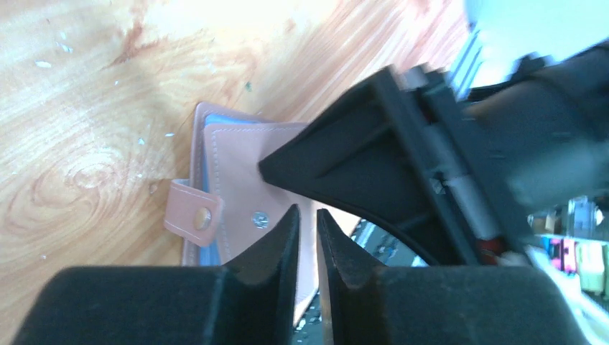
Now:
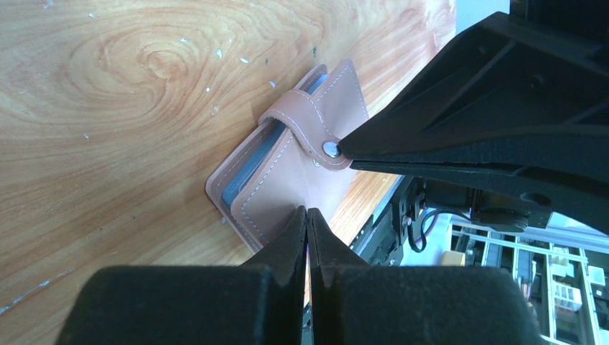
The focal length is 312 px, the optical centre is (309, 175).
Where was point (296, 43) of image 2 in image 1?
[223, 90]
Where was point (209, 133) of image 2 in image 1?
[153, 208]
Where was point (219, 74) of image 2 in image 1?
[147, 158]
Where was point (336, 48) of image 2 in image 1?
[276, 69]
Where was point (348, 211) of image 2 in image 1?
hidden
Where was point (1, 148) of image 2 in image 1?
out of view
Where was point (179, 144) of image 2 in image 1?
[127, 229]
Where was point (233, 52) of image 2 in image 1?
[155, 134]
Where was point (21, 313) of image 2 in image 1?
out of view
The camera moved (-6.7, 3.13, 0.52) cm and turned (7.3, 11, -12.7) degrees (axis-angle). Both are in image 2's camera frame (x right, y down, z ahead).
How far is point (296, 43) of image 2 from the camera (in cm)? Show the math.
Match in image 1: (223, 90)
Lens distortion: small
With the camera's turn undone = (223, 90) rotated by (-7.3, -11, 12.7) degrees = (176, 103)
Parallax in x = 176 - 296 = -120 px
Pixels from centre = 176 - 309 = -133 px
Depth = (focal length · move right - pixels from centre · move ahead) / parallax = (312 · (-6.7) - (-133) · 0.52) / (-120) = (-2090.4 - (-69.16)) / (-120) = -2021.24 / (-120) = 16.8 cm
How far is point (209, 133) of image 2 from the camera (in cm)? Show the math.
Match in image 1: (153, 208)
Lens distortion: small
With the camera's turn undone = (153, 208) rotated by (-7.3, -11, 12.7) degrees = (57, 208)
Parallax in x = 57 - 209 = -152 px
Pixels from centre = 57 - 309 = -252 px
Depth = (focal length · move right - pixels from centre · move ahead) / parallax = (312 · (-6.7) - (-252) · 0.52) / (-152) = (-2090.4 - (-131.04)) / (-152) = -1959.36 / (-152) = 12.9 cm
